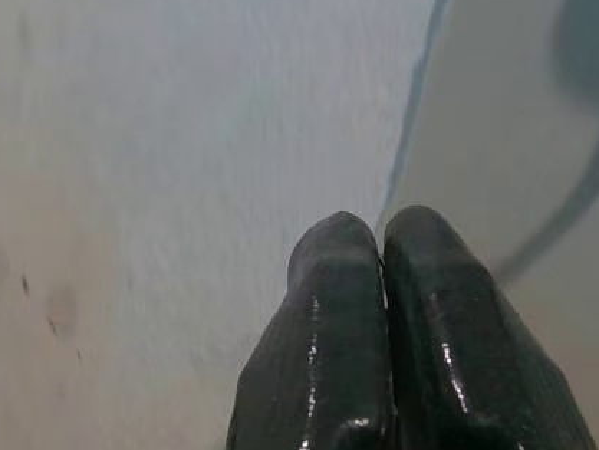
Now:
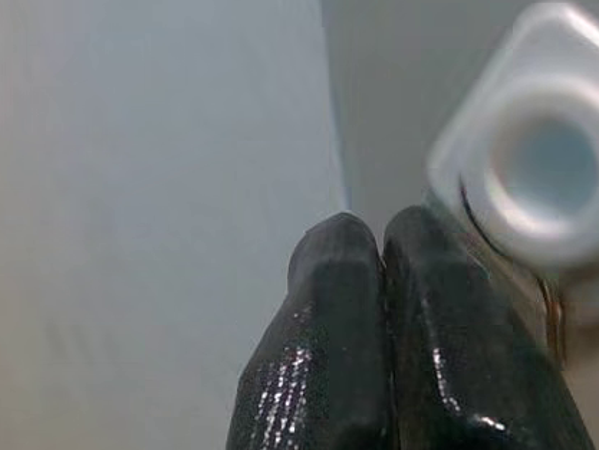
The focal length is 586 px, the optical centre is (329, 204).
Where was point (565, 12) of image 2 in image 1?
out of view
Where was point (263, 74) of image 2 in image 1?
out of view
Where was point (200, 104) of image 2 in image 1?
out of view
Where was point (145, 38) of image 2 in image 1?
out of view
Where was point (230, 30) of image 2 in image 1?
out of view
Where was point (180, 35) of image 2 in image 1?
out of view
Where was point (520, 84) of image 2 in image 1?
out of view
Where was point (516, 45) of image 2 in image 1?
out of view
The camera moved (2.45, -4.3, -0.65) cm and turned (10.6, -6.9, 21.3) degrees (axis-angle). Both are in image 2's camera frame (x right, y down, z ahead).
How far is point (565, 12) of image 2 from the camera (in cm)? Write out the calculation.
Match in image 1: out of view, so can't triangulate
Depth ~ 9.1 cm
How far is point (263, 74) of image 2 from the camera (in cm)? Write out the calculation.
Match in image 1: out of view, so can't triangulate
Depth ~ 15.4 cm
